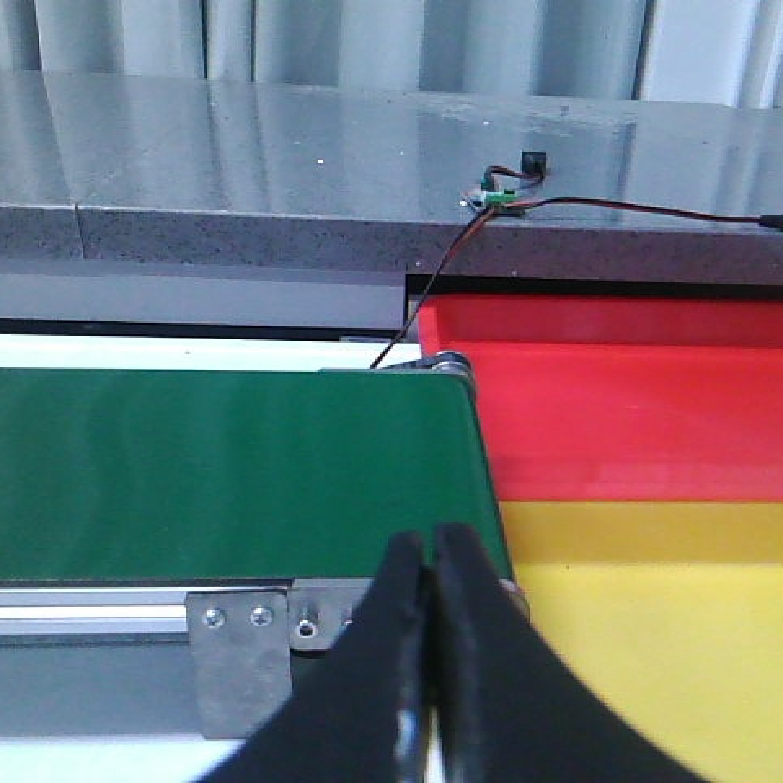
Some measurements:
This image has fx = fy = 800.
TCP advance needed to reach the yellow tray at (x=767, y=637): 18.2 cm
the yellow tray at (x=767, y=637) alignment move from the gripper's centerline: 14.5 cm to the right; 15.5 cm down
the red tray at (x=615, y=398) left/right of gripper: Right
jaw tips to the red tray at (x=615, y=398) forward along the approach axis: 39.1 cm
